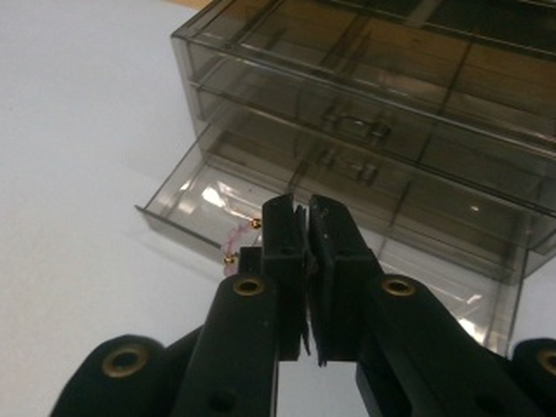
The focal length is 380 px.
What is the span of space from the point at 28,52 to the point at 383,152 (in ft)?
1.27

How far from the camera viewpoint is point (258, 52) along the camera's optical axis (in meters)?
0.20

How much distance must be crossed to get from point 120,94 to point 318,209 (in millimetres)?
309

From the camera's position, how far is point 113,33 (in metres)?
0.40

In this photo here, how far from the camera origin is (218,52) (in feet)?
0.69

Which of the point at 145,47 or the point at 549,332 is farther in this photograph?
the point at 145,47

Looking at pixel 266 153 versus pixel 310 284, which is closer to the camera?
pixel 310 284

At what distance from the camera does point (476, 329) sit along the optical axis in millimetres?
222

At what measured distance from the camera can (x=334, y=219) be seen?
0.303 ft

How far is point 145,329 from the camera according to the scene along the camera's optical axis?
22.5 cm

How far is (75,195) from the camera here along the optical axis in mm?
280

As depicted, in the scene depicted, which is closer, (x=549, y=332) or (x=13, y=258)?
(x=549, y=332)

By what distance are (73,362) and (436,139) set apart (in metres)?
0.23

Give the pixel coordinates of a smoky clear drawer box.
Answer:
(450, 96)

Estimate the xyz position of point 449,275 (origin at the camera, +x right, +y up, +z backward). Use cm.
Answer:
(10.6, -4.2, -23.9)

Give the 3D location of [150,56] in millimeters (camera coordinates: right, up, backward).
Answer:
(-129, 153, -374)

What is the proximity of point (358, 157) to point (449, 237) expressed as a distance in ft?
0.29

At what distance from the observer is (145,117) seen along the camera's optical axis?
1.067 feet
